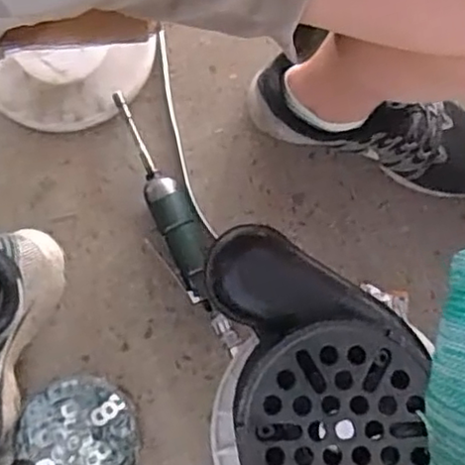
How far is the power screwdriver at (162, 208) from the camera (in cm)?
71.8
